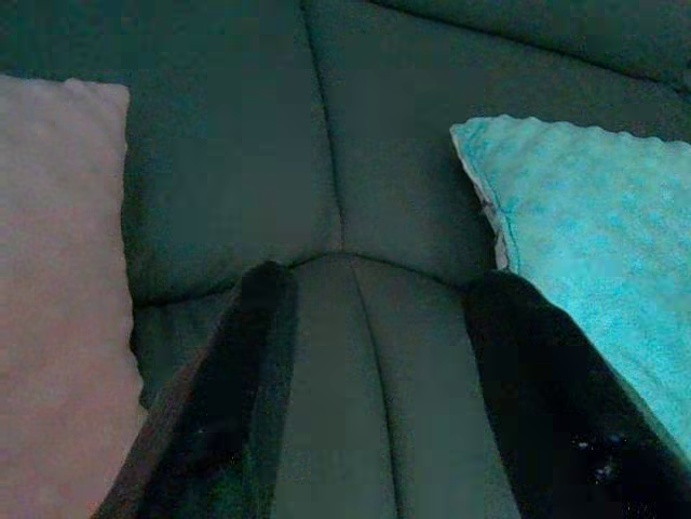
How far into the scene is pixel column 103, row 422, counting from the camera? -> approximately 196 millimetres
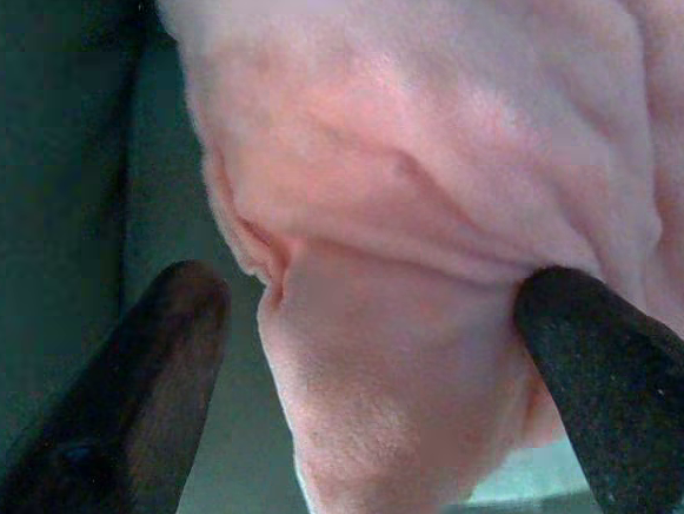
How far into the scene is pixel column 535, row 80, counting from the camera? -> approximately 87 millimetres
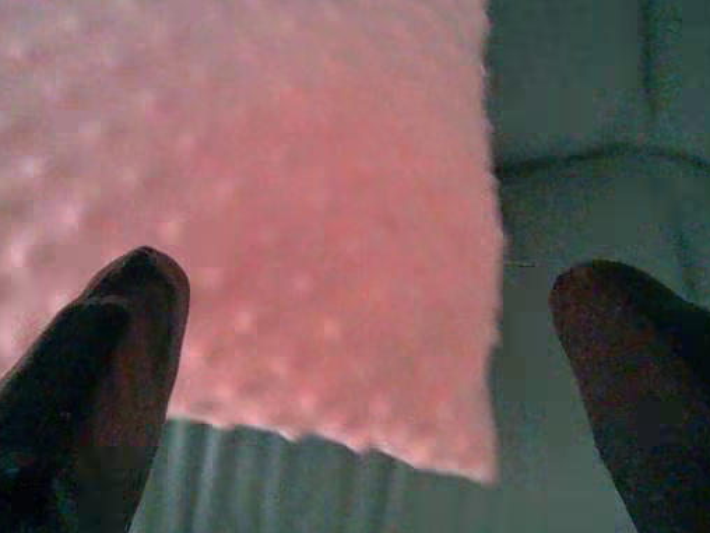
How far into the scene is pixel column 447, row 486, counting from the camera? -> approximately 245 millimetres
